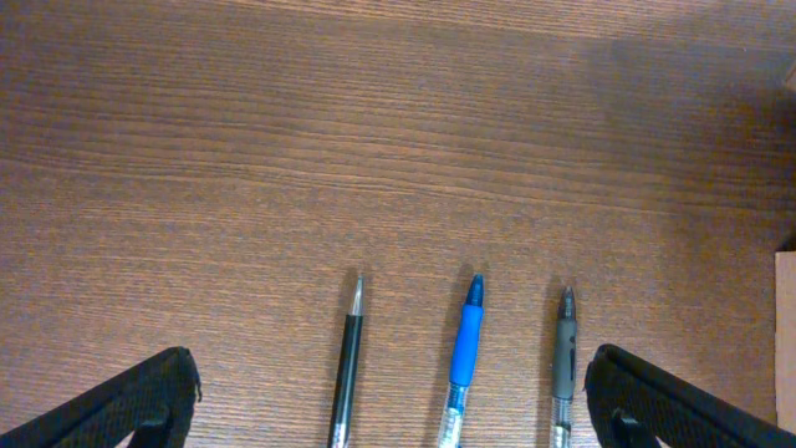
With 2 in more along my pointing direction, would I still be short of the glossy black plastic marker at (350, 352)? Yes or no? Yes.
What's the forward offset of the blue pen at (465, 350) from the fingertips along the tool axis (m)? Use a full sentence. The approach-axis offset between the TCP and the blue pen at (465, 350) is 0.088 m.
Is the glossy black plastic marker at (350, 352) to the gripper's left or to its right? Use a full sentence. The lateral correction needed for the glossy black plastic marker at (350, 352) is to the left.
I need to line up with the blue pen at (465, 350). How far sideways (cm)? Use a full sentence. To line the gripper up with the blue pen at (465, 350), it needs to move 3.5 cm right.
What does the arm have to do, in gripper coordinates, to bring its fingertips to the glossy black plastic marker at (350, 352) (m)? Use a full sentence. In the end effector's frame, the offset from the fingertips to the glossy black plastic marker at (350, 352) is 0.025 m left, 0.080 m down and 0.089 m forward.
